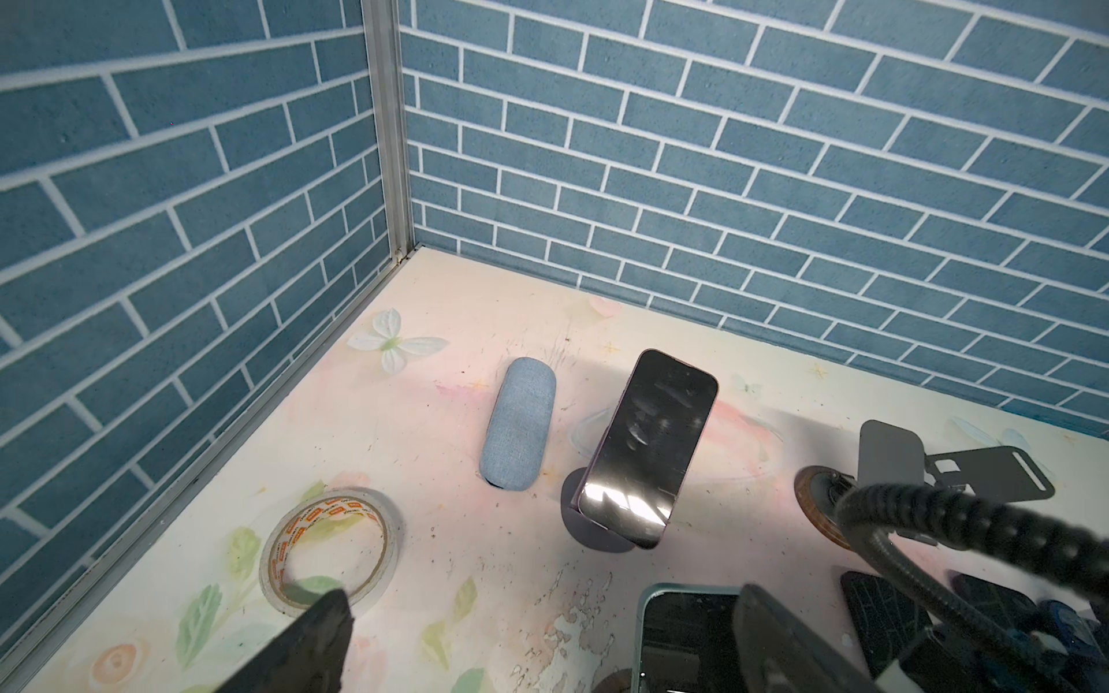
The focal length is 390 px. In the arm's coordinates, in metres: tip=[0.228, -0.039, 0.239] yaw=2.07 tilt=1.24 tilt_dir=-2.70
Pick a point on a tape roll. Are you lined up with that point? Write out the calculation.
Tape roll: at (341, 503)
Where the gripper would land, going straight down: below the picture
Gap right in the picture ≈ -0.125 m
Gap up in the picture ≈ 0.132 m
Picture right, in the arm's axes = (cos(yaw), sin(yaw)) = (cos(2.07), sin(2.07)) = (-0.479, 0.878)
Picture up, in the arm's axes = (-sin(yaw), cos(yaw)) = (-0.878, -0.479)
Move = gap right * picture right + gap up * picture up = -0.125 * (-0.479, 0.878) + 0.132 * (-0.878, -0.479) = (-0.056, -0.173) m
Target = tip + move = (0.228, -0.039) + (-0.056, -0.173) = (0.172, -0.212) m
Distance to move = sqrt((-0.056)^2 + (-0.173)^2) = 0.182 m
Lined up (within 0.02 m)? 0.182 >= 0.02, so no
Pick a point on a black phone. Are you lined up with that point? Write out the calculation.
Black phone: at (629, 487)
Where the gripper would land, going straight down: below the picture
Gap right in the picture ≈ 0.108 m
Gap up in the picture ≈ 0.131 m
Picture right, in the arm's axes = (cos(yaw), sin(yaw)) = (cos(2.07), sin(2.07)) = (-0.479, 0.878)
Picture up, in the arm's axes = (-sin(yaw), cos(yaw)) = (-0.878, -0.479)
Move = gap right * picture right + gap up * picture up = 0.108 * (-0.479, 0.878) + 0.131 * (-0.878, -0.479) = (-0.167, 0.032) m
Target = tip + move = (0.228, -0.039) + (-0.167, 0.032) = (0.061, -0.007) m
Distance to move = sqrt((-0.167)^2 + 0.032^2) = 0.170 m
Lined up (within 0.02 m)? 0.170 >= 0.02, so no
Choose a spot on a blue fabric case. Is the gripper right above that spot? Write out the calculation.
Blue fabric case: at (514, 449)
Where the gripper would land, going straight down: below the picture
Gap right in the picture ≈ 0.018 m
Gap up in the picture ≈ 0.186 m
Picture right, in the arm's axes = (cos(yaw), sin(yaw)) = (cos(2.07), sin(2.07)) = (-0.479, 0.878)
Picture up, in the arm's axes = (-sin(yaw), cos(yaw)) = (-0.878, -0.479)
Move = gap right * picture right + gap up * picture up = 0.018 * (-0.479, 0.878) + 0.186 * (-0.878, -0.479) = (-0.172, -0.073) m
Target = tip + move = (0.228, -0.039) + (-0.172, -0.073) = (0.056, -0.112) m
Distance to move = sqrt((-0.172)^2 + (-0.073)^2) = 0.187 m
Lined up (within 0.02 m)? 0.187 >= 0.02, so no
